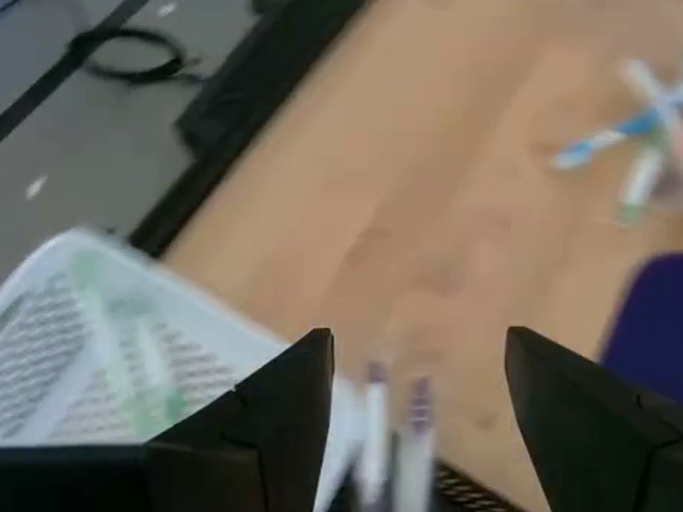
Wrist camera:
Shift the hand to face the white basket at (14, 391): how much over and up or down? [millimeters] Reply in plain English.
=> Roughly 215 millimeters left and 108 millimeters down.
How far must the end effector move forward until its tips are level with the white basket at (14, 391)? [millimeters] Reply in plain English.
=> About 133 millimeters, forward only.
